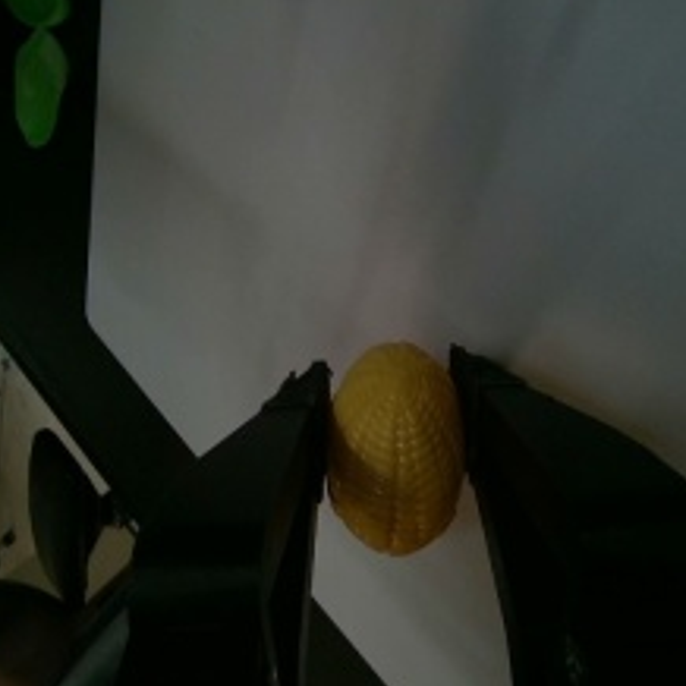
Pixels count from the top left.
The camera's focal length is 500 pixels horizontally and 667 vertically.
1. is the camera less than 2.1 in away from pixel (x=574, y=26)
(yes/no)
no
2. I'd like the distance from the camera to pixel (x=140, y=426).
~29.2 cm
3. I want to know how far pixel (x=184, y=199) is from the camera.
~19.9 cm
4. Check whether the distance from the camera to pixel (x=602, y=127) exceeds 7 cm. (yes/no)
yes
